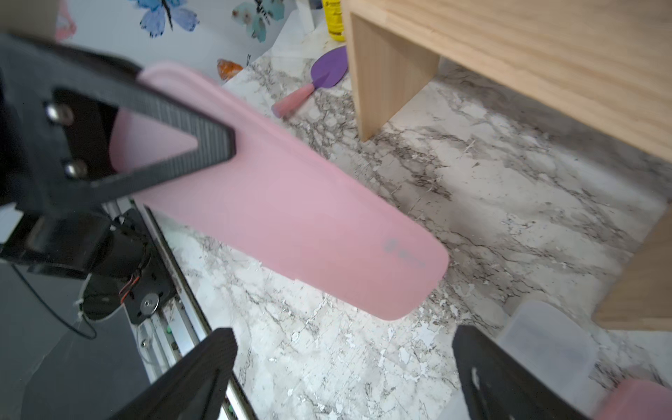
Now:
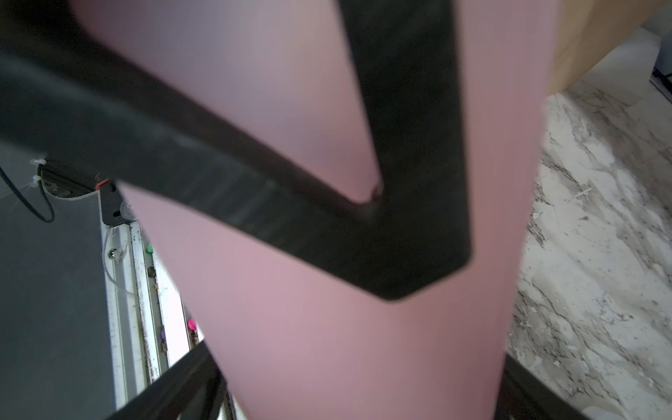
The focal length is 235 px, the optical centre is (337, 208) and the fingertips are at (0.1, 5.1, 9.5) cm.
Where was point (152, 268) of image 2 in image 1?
[174, 343]
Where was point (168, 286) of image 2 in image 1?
[186, 342]
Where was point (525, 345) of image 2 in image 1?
[458, 280]
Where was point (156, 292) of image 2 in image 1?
[181, 357]
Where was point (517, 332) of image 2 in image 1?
[449, 272]
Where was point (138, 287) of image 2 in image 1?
[167, 360]
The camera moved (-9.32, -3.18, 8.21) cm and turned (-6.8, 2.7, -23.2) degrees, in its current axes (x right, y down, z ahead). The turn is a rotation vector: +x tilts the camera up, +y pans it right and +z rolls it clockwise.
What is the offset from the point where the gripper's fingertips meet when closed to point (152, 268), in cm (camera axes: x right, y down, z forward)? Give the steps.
Same point in image 1: (174, 343)
Lens distortion: small, but non-square pixels can throw off triangulation
Estimated depth ~ 25.8 cm
Right of the camera ~ -20.4 cm
Down from the camera ~ 6.1 cm
From the fingertips = (right, down, depth) - fingertips = (-20.4, 6.1, 25.8) - (0.1, 5.1, 9.5) = (-20.5, 1.0, 16.3) cm
Is that point where the fingertips would close? no
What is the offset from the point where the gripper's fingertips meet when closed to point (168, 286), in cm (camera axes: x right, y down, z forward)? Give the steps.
Same point in image 1: (186, 342)
Lens distortion: small, but non-square pixels can throw off triangulation
Estimated depth ~ 25.1 cm
Right of the camera ~ -18.2 cm
Down from the camera ~ 7.7 cm
From the fingertips = (right, down, depth) - fingertips = (-18.2, 7.7, 25.1) - (0.1, 5.1, 9.5) = (-18.3, 2.6, 15.6) cm
Is that point where the fingertips would close? no
